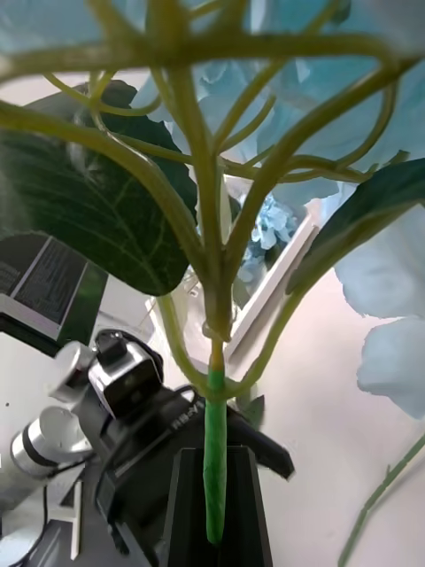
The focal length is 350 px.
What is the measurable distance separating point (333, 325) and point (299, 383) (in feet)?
0.31

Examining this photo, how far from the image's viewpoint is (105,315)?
2.21 metres

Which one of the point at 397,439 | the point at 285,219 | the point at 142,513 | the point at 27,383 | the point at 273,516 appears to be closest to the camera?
the point at 142,513

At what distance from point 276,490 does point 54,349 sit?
107.5 cm

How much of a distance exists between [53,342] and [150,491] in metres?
1.20

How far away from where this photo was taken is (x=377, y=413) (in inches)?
15.21

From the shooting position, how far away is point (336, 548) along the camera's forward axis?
1.170ft

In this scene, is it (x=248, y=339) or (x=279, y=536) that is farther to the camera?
(x=248, y=339)

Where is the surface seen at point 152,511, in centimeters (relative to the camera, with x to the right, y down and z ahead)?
(-3.8, 15.5, 23.6)

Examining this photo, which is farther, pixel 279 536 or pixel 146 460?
pixel 279 536

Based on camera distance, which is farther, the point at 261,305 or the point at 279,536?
the point at 261,305

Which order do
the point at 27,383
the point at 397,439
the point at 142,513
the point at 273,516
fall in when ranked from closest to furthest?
the point at 142,513, the point at 397,439, the point at 273,516, the point at 27,383

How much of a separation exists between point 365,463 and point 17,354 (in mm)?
2271

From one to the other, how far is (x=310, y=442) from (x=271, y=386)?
11.4 cm

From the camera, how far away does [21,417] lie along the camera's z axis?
234.9 centimetres

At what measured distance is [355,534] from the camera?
34.7 cm

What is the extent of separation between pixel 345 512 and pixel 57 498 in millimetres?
3101

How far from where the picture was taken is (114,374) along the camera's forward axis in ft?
0.77

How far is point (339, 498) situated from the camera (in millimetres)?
377

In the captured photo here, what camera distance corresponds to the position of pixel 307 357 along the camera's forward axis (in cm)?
50.7

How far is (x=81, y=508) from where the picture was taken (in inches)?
101.14

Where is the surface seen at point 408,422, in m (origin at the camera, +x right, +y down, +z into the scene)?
(0.207, 0.142, 0.356)

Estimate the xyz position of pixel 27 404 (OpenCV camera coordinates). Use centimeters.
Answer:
(-121.7, 81.0, 233.3)
